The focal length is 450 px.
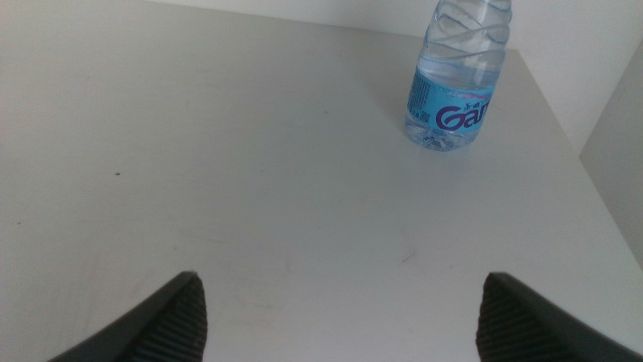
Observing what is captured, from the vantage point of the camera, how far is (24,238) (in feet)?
0.920

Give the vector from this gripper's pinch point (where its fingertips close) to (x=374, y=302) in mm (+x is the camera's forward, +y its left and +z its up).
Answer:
(154, -25, -41)

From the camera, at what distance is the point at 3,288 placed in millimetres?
252

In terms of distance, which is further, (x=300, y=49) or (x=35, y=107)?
(x=300, y=49)

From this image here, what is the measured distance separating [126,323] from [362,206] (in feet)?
0.845

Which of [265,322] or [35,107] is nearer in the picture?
[265,322]

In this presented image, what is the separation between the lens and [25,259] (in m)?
0.268

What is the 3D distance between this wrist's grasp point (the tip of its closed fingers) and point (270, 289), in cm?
16.1

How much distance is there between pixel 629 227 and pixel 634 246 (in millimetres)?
24

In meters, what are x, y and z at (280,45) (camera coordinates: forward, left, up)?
(0.533, 0.047, 0.157)

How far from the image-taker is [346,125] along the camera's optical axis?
419 millimetres

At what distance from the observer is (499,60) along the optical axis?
36.0 centimetres

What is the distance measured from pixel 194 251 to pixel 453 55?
23.8 cm

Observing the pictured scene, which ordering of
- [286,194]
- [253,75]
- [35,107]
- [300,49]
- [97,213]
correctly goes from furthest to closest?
[300,49]
[253,75]
[35,107]
[286,194]
[97,213]

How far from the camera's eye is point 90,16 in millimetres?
535

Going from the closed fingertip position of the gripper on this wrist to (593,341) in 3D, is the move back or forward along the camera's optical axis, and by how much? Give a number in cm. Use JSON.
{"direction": "back", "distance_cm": 3.7}

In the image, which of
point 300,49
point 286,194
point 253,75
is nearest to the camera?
point 286,194

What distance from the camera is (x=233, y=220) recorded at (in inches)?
12.24

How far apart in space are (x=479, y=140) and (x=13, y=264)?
373mm

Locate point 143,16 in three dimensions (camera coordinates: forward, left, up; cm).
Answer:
(55.2, 21.5, 19.8)

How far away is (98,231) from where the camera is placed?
29.1 centimetres

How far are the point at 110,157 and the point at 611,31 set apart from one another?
1.889 ft

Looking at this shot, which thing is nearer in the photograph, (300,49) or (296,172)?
(296,172)

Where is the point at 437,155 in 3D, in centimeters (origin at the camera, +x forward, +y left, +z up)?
(39.7, -10.2, 2.2)

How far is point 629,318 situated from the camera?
11.16 inches

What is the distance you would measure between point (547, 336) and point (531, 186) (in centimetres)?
32.0

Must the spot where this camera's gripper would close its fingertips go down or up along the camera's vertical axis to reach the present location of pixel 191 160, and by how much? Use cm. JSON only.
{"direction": "up", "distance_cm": 4.7}
